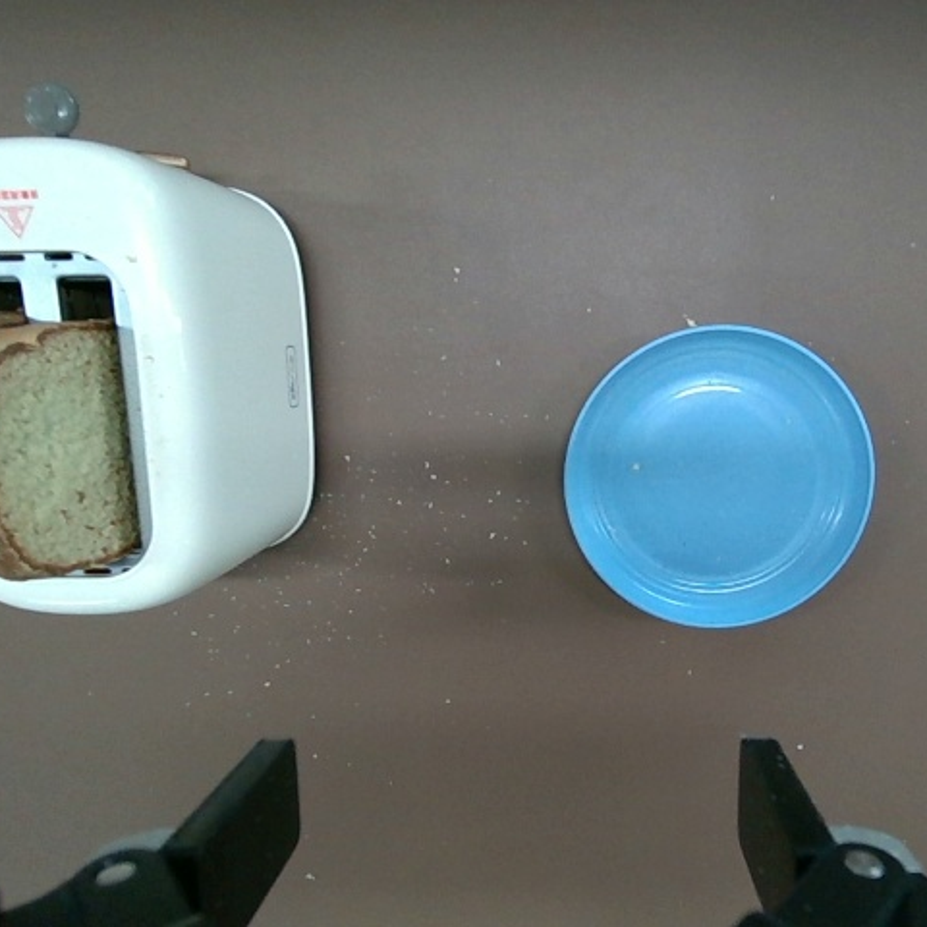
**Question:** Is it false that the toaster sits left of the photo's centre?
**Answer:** no

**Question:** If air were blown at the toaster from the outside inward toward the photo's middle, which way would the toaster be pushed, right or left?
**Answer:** right

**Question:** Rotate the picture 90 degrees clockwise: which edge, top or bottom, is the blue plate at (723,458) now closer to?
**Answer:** bottom

